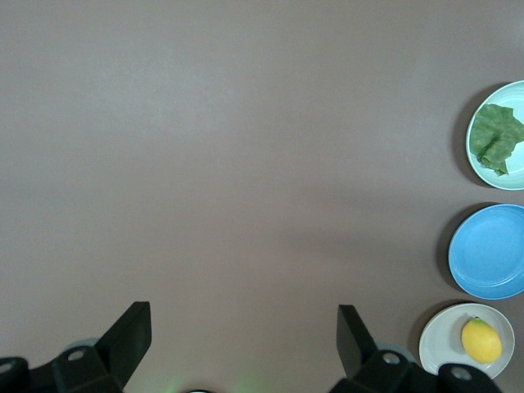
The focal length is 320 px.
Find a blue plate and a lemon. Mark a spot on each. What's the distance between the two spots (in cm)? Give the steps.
Blue plate: pixel (486, 247), depth: about 63.2 cm
Lemon: pixel (481, 340), depth: about 62.3 cm
Difference across the image: about 18.3 cm
Depth difference = 63.2 - 62.3 = 0.9 cm
Distance = sqrt(difference across the image^2 + depth difference^2) = sqrt(18.3^2 + 0.9^2) = 18.3 cm
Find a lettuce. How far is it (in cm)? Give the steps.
Pixel: (495, 135)
Edge pixels: (482, 163), (509, 108)
Span in pixels = sqrt((509 - 482)^2 + (163 - 108)^2) = 61 px
Actual span: about 10.8 cm
Depth = focal length * actual span / span in pixels = 320 * 10.8 / 61 = 56.7 cm
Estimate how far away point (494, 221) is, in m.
0.622
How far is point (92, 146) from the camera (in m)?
0.599
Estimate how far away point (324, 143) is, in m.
0.602
